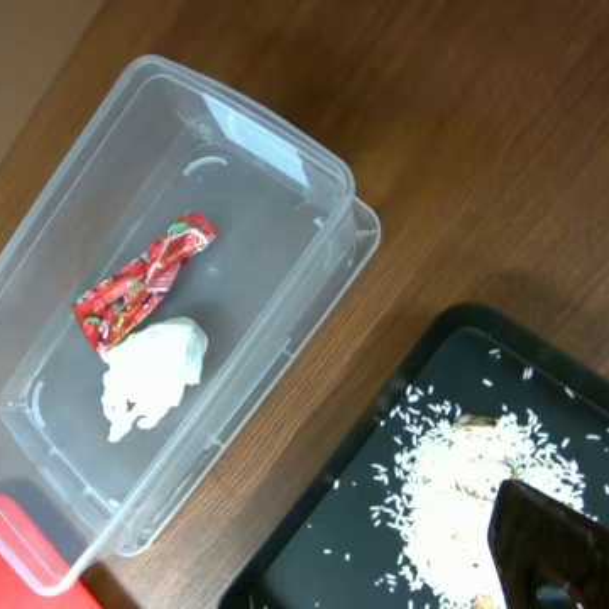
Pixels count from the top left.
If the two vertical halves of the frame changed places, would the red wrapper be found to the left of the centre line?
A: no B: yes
A
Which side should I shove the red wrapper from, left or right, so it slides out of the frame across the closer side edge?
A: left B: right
B
